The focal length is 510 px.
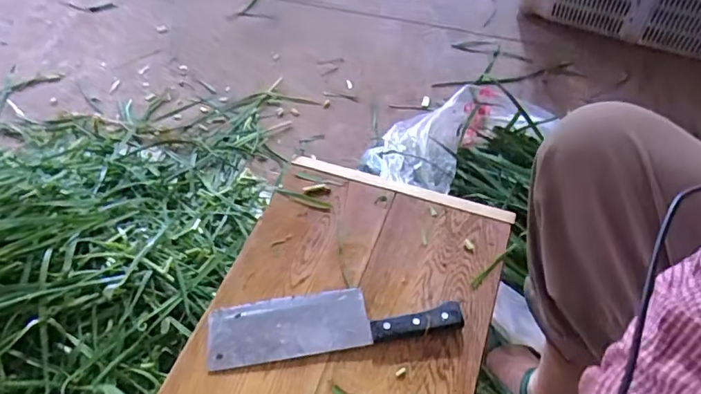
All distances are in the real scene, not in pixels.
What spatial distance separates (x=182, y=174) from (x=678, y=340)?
87.8cm

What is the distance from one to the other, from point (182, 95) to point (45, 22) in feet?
1.841

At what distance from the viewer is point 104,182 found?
940 mm

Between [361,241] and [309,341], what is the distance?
0.142 m

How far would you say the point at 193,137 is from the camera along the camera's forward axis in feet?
3.602

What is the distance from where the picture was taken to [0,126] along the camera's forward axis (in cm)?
115.4

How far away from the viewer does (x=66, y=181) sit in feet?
2.913

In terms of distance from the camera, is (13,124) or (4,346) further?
(13,124)

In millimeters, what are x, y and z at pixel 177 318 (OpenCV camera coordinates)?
(-257, 180, 765)

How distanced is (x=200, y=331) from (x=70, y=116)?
78.9 cm

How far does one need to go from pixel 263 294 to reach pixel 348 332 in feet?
0.378

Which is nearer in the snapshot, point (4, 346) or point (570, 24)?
point (4, 346)

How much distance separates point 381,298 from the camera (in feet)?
1.889

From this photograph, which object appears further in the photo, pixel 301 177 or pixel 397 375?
pixel 301 177

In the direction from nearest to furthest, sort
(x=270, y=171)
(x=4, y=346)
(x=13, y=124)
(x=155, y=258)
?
(x=4, y=346)
(x=155, y=258)
(x=270, y=171)
(x=13, y=124)

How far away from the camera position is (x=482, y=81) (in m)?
1.254

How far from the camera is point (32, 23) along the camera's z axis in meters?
1.456

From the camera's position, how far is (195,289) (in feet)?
2.636

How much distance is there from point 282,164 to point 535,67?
0.688 meters

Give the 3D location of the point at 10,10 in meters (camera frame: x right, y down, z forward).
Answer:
(-0.996, -0.548, 1.509)

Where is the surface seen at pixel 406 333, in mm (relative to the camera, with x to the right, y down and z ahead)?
(58, 143, 540)

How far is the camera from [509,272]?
0.750 meters

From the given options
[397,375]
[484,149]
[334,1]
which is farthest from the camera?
[334,1]
